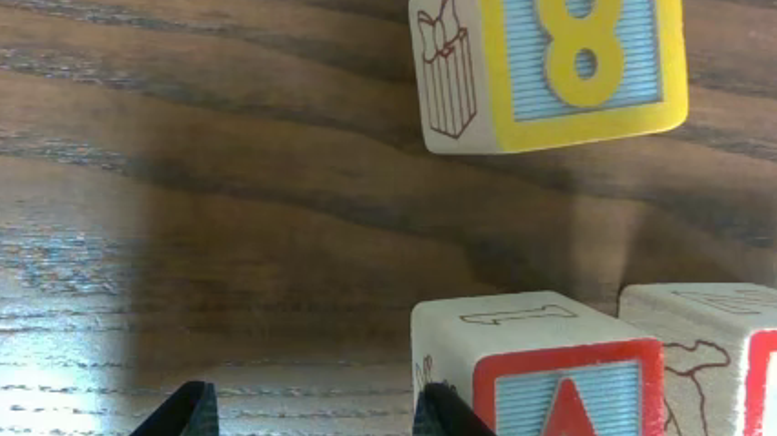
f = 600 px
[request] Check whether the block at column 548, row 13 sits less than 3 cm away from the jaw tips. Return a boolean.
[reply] False
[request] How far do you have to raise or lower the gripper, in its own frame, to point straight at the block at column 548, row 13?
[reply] 6.0 cm up
